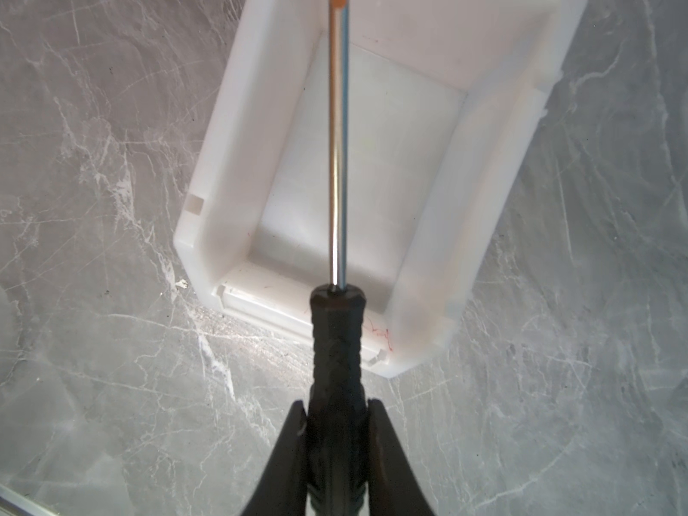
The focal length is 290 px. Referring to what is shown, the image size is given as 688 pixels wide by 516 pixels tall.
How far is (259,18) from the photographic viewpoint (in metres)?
0.12

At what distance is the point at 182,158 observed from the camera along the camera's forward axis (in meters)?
0.19

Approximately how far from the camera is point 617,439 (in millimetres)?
211

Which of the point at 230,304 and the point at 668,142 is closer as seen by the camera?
the point at 230,304

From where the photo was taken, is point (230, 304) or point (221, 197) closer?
point (221, 197)

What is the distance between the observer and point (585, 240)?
197 millimetres

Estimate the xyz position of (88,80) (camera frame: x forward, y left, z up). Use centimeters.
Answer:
(18.7, 16.8, 10.9)

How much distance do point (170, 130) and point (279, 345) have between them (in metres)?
0.15

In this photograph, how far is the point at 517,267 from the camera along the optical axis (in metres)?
0.20

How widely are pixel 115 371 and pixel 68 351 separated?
0.04m

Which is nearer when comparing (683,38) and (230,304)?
(230,304)

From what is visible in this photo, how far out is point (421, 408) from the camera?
20.9 centimetres

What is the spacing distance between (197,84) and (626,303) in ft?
1.05

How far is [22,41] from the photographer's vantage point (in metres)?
0.18

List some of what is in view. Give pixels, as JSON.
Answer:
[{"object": "screwdriver", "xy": [337, 156]}]

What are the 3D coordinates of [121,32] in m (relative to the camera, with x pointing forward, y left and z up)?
(0.184, 0.144, 0.136)

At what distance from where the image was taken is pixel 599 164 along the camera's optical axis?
19.2 centimetres

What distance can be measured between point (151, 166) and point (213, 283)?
10.3cm
